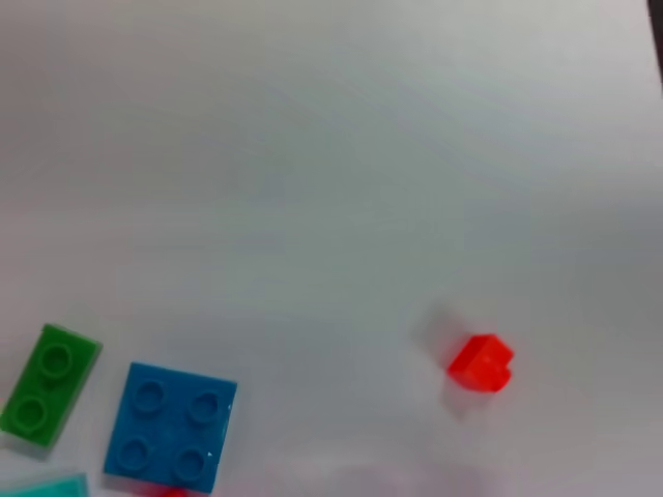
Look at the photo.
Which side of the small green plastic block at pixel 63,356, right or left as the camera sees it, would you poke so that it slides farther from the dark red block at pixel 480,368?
Right
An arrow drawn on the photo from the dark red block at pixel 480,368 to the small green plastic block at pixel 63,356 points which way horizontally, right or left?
Left
